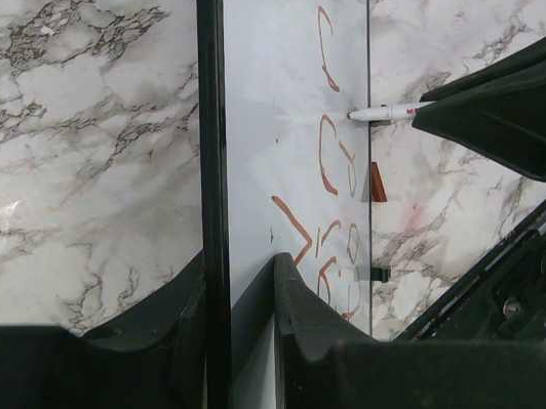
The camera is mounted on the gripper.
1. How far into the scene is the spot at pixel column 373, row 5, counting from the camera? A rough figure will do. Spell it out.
Forty centimetres.
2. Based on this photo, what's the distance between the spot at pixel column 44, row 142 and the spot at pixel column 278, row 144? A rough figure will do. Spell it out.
Twenty-one centimetres.
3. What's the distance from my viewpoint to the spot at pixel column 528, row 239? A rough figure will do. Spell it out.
Fifty-one centimetres.
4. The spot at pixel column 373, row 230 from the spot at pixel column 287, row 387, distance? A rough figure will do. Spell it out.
Thirty-six centimetres.
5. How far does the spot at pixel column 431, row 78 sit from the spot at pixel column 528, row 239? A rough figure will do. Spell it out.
Twenty-four centimetres.
